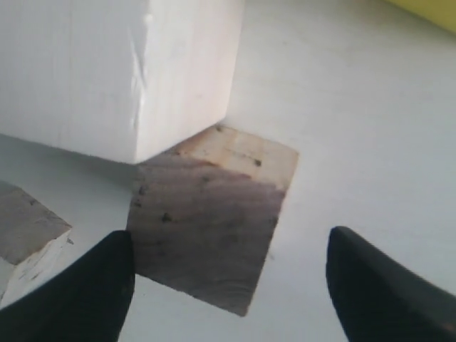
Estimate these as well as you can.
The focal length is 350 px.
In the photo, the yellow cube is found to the right of the gripper.
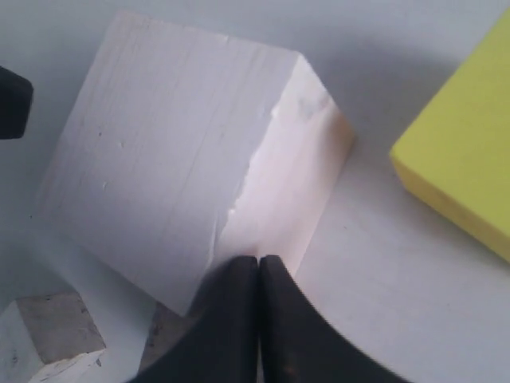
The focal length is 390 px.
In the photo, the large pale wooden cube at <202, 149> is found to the left of the gripper.
